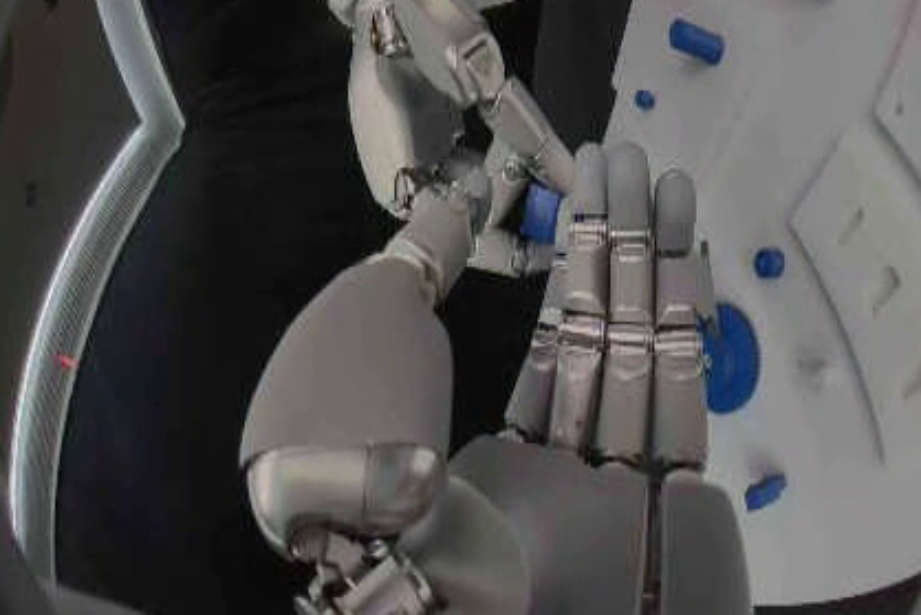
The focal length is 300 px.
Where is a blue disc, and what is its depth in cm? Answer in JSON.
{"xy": [732, 375], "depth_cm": 15.3}
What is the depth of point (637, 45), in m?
0.23
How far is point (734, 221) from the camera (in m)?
0.16
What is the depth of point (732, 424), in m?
0.16
